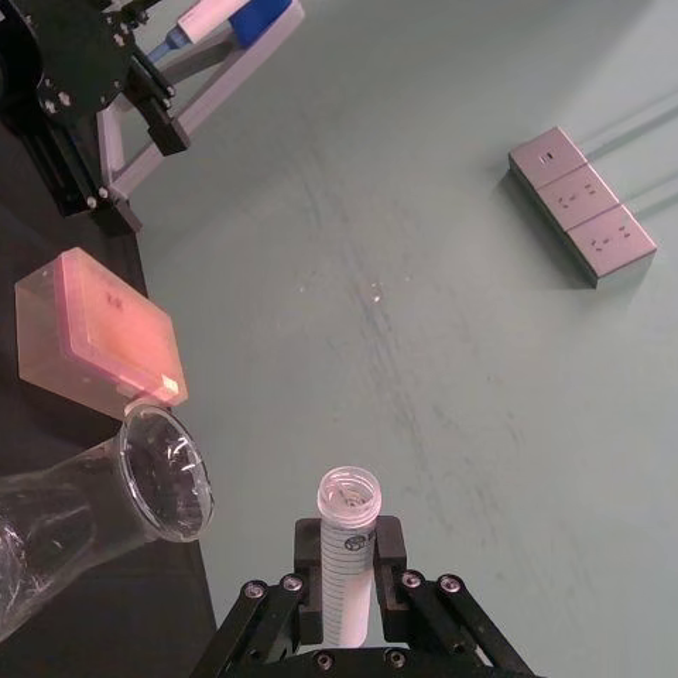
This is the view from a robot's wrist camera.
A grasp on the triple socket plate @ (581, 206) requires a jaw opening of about 9 cm.
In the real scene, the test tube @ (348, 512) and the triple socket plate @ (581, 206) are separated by 78 cm, point to point.
